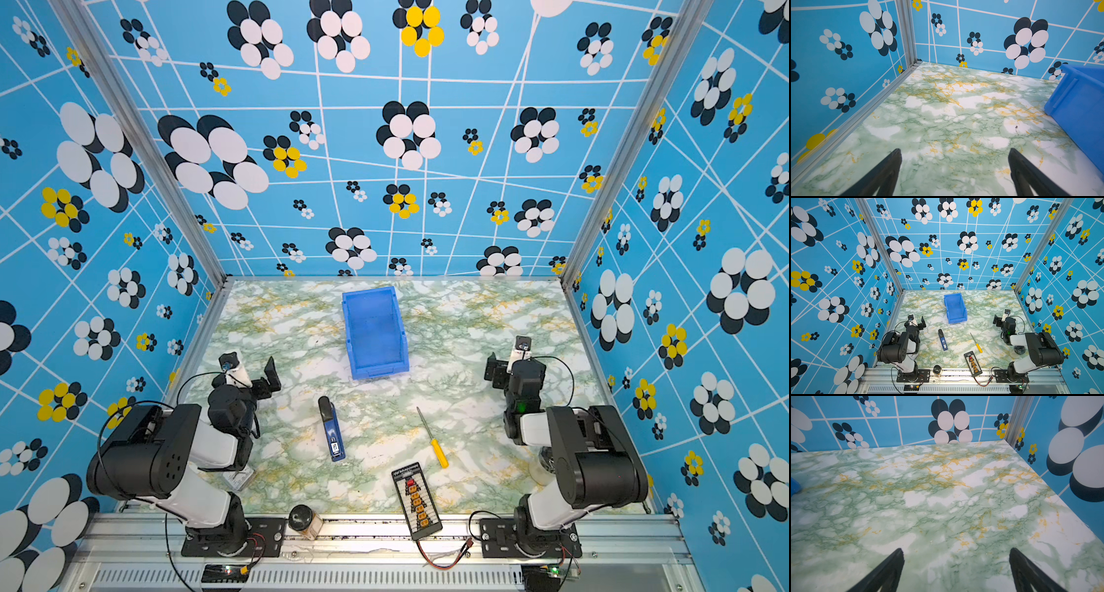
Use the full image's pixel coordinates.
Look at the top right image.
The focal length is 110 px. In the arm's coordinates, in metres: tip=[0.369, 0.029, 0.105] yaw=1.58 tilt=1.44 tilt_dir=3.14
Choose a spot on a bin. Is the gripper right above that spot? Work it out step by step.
Bin: at (1078, 101)
Where the gripper would land: (947, 194)
Offset right in the picture ~ 0.246 m
Offset up in the picture ~ 0.111 m
Picture right, in the arm's axes = (cos(yaw), sin(yaw)) = (cos(1.58), sin(1.58)) = (-0.009, 1.000)
Picture up, in the arm's axes = (-sin(yaw), cos(yaw)) = (-1.000, -0.009)
Move = offset right * picture right + offset up * picture up = 0.246 * (-0.009, 1.000) + 0.111 * (-1.000, -0.009) = (-0.113, 0.245) m
Target = tip + move = (0.369, 0.029) + (-0.113, 0.245) = (0.256, 0.274) m
Length of the move = sqrt((-0.113)**2 + 0.245**2) = 0.270 m
Lined up (within 0.02 m)? 0.270 >= 0.02, so no
